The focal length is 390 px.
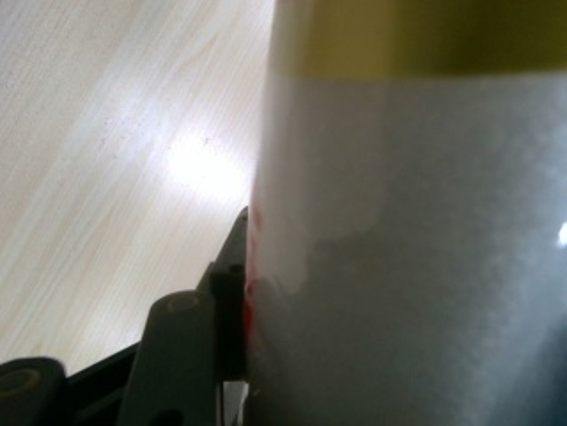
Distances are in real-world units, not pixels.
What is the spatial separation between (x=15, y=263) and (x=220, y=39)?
0.201 meters

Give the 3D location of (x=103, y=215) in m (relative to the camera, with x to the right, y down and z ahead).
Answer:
(-0.119, 0.002, 0.264)

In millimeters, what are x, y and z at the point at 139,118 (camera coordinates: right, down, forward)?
(-91, -60, 251)

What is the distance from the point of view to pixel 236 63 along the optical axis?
332 mm

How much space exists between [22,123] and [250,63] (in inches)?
8.63

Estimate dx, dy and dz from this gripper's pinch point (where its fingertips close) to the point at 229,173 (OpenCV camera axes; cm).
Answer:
(-7.2, -4.8, 29.3)

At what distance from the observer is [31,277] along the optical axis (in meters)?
0.228

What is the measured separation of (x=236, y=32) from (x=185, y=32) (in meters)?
0.068

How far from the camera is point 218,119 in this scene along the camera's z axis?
1.143 ft

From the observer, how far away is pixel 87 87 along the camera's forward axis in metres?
0.204

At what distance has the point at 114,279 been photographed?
31.2 centimetres

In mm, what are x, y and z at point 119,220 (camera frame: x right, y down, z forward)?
(-116, 6, 284)

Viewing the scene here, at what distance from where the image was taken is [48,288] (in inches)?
9.68

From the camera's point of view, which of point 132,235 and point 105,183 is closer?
point 105,183

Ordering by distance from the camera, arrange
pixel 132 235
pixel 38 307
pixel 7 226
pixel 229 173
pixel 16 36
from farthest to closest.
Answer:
pixel 229 173 → pixel 132 235 → pixel 38 307 → pixel 7 226 → pixel 16 36

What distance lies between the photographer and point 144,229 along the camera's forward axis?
32.0 centimetres

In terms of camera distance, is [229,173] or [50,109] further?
[229,173]

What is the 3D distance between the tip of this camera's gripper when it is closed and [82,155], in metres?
0.173

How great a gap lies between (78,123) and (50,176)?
0.102ft

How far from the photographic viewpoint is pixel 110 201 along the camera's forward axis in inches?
10.35

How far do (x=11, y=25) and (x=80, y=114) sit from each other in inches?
2.14

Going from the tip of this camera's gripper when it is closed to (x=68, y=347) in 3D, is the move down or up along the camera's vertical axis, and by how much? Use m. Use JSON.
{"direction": "down", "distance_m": 0.093}

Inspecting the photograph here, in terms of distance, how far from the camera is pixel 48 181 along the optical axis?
208mm

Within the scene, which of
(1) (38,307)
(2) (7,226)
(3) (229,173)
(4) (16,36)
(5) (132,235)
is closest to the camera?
(4) (16,36)

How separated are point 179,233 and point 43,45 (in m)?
0.221

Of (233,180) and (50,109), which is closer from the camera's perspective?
(50,109)
